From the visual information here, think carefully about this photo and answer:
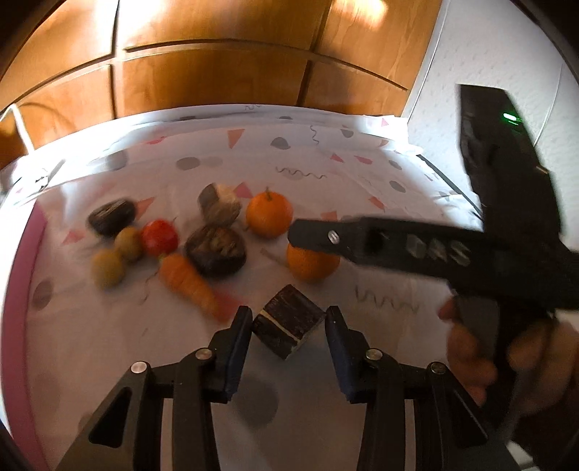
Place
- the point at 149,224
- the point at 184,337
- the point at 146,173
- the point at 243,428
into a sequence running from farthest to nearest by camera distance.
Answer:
the point at 146,173 > the point at 149,224 > the point at 184,337 > the point at 243,428

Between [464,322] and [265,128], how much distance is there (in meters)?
0.32

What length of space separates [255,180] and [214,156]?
7.3 centimetres

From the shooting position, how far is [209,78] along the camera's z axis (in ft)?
0.97

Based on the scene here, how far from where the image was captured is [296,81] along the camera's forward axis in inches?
14.57

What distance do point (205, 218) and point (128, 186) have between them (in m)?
0.12

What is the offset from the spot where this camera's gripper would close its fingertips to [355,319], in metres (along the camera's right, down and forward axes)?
(0.050, 0.014, 0.021)

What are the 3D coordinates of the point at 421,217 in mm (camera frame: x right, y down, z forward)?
(190, -49, 271)

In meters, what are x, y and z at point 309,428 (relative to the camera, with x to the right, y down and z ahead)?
(0.012, 0.099, 0.096)

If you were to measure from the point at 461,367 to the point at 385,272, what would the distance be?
0.378 feet

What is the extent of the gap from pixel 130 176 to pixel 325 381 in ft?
0.91

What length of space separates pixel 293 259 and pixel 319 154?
22.7cm

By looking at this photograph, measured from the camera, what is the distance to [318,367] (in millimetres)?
123

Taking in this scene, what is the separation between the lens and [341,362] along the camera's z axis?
0.08m

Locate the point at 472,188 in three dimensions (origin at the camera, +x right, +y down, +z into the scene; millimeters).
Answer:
(137, -48, 118)

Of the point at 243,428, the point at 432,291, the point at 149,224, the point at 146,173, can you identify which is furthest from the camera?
the point at 146,173

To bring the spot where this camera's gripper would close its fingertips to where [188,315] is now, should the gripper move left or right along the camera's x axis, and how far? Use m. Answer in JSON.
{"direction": "left", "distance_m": 0.062}

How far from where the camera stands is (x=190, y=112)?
31.8 centimetres

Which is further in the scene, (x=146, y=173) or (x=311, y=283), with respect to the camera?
(x=146, y=173)

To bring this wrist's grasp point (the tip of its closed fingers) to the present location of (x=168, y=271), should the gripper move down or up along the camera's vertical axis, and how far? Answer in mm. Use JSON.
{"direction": "up", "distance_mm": 22}

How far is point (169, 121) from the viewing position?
304 mm

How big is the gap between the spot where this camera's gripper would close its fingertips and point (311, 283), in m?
0.04

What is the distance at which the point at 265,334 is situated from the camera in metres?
0.10

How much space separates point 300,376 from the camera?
0.386 ft

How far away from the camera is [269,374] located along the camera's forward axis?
0.377ft

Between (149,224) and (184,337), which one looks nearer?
(184,337)

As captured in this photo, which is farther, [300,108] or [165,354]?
[300,108]
